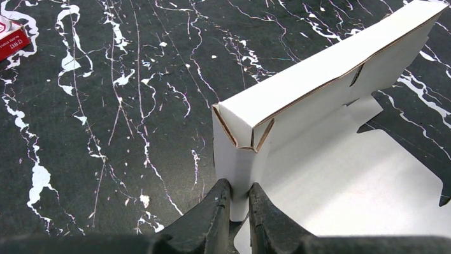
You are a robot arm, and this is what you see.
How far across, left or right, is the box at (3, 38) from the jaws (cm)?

18.7 cm left to line up with the box at (3, 38).

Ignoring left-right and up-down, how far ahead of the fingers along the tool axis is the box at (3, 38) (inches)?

Roughly 5.0 in.

